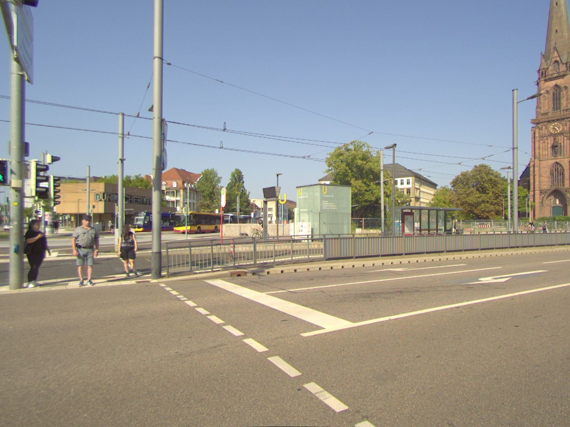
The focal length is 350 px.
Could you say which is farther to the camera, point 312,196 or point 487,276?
point 312,196

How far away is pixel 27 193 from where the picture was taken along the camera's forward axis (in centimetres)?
870

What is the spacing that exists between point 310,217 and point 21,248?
19951 millimetres

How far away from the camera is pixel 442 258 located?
14.9 m

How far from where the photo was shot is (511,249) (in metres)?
18.7

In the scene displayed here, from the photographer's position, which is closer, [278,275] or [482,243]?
[278,275]

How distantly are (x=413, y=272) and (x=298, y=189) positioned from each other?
18.5 meters

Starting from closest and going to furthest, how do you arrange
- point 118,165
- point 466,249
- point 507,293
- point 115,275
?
point 507,293
point 115,275
point 466,249
point 118,165

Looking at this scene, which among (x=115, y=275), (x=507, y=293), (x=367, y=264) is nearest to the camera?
(x=507, y=293)

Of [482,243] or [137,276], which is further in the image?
[482,243]

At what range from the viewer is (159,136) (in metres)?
10.1

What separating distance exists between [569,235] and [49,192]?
31276 mm

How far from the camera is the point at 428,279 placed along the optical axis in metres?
8.66

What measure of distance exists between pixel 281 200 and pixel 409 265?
2556 centimetres

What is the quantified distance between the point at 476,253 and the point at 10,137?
18.4m

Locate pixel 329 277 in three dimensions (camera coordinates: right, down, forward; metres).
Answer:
(1.21, 1.65, 9.44)

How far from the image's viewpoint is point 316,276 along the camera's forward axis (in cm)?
953

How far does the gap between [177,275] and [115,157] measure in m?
12.1

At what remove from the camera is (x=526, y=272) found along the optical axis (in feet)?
32.7

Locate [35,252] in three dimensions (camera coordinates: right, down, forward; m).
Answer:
(-6.32, 0.95, 8.97)

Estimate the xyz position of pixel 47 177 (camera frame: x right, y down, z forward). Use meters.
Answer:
(-10.83, -1.57, 16.17)

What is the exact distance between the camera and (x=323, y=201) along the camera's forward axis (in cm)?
2640

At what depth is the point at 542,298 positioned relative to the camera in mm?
6497
